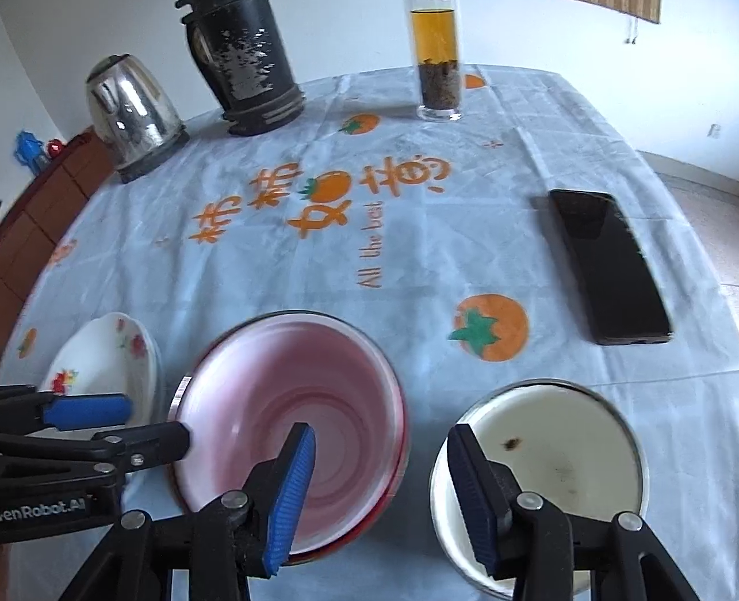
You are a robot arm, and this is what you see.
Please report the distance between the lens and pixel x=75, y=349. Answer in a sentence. The estimated depth of pixel x=75, y=349 from the camera is 242 millimetres.
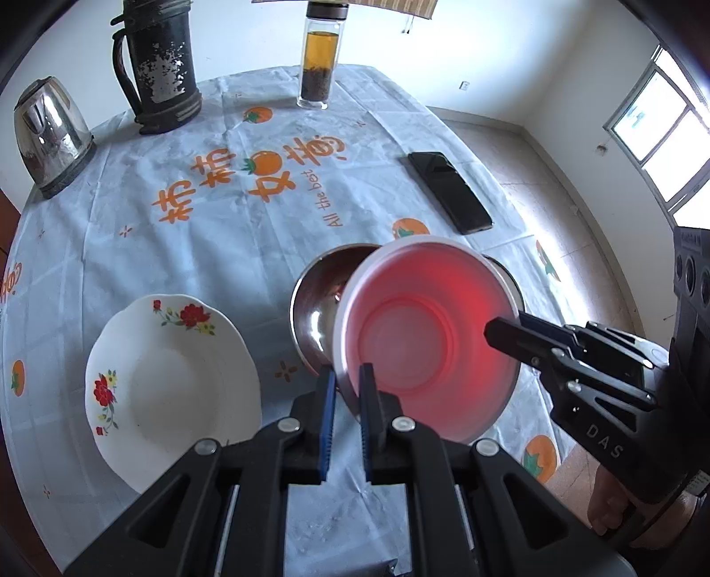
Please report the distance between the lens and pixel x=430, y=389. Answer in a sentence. The estimated depth of pixel x=430, y=389 from the camera is 167 millimetres.
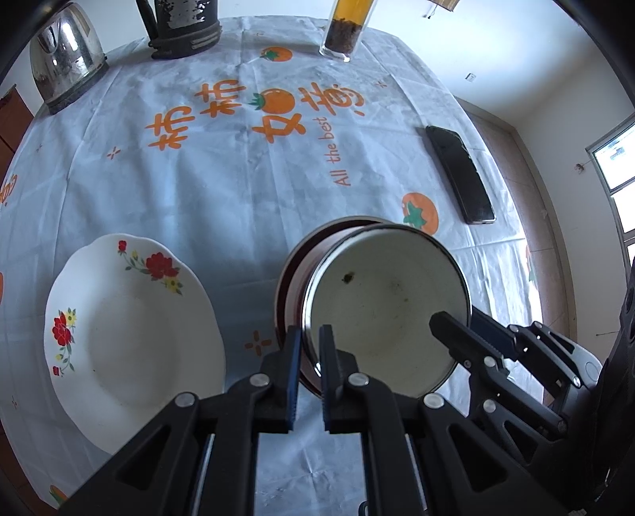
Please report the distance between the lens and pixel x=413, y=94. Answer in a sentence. The estimated depth of pixel x=413, y=94 from the camera is 311 millimetres.
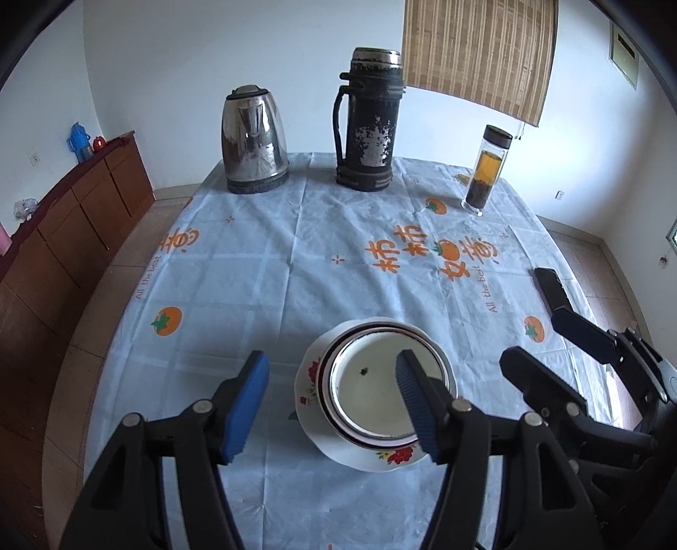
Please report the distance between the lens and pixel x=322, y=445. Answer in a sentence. The estimated depth of pixel x=322, y=445 from the camera is 217 millimetres.
